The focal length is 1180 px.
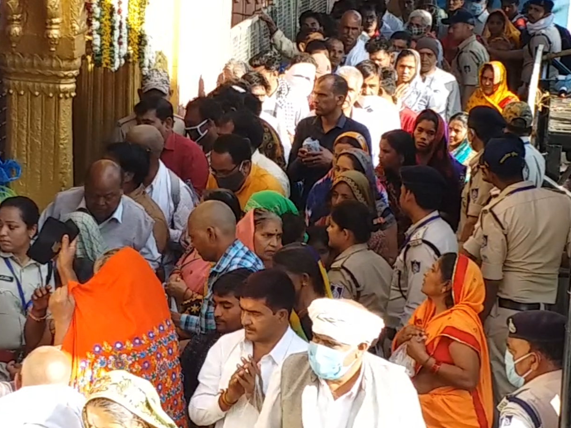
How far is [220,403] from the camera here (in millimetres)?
4384

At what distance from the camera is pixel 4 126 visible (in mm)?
8322

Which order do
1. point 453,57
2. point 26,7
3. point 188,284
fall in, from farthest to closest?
point 453,57 > point 26,7 > point 188,284

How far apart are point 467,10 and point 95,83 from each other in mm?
9415

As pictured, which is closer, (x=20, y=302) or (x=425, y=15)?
(x=20, y=302)

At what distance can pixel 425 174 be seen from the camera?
596 cm

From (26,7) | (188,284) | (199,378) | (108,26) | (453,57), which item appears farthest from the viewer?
(453,57)

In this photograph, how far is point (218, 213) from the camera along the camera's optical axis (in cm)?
546

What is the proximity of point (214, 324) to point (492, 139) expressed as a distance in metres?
2.02

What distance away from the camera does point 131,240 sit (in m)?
6.25

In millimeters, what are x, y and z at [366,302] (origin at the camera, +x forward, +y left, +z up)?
(5777, -392, -433)

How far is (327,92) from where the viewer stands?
8.02 m

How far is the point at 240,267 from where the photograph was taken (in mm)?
5158

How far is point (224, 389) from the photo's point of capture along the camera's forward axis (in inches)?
174

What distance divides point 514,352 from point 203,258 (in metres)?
1.63

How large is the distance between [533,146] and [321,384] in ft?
16.7

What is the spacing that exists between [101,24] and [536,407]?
4.86 meters

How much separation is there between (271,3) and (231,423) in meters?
12.6

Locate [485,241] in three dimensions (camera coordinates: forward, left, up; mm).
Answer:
(5953, -998, -138)

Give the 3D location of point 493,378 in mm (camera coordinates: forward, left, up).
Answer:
(5584, -974, -772)

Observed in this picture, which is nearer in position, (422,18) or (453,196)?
(453,196)

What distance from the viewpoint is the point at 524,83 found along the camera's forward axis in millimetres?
13289

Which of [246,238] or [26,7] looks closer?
[246,238]
